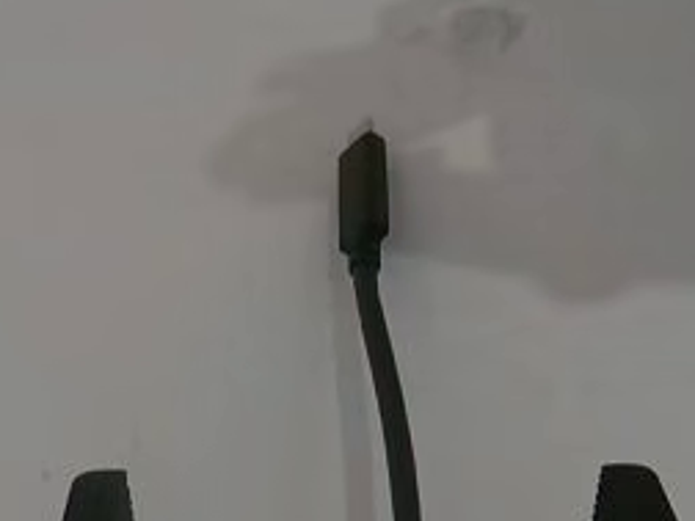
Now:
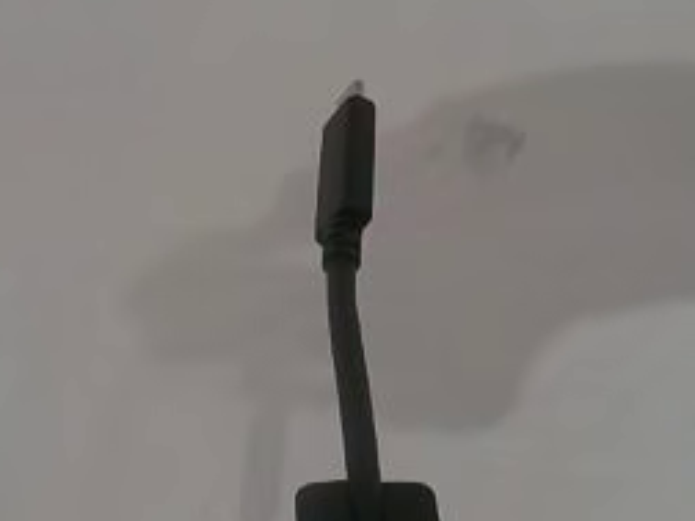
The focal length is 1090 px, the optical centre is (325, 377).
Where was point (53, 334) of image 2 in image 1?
out of view
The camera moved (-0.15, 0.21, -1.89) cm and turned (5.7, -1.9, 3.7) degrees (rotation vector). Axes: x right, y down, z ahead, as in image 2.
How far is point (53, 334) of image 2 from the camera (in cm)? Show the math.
Same point in image 1: out of view, so can't triangulate
Estimated depth ≈ 27.2 cm
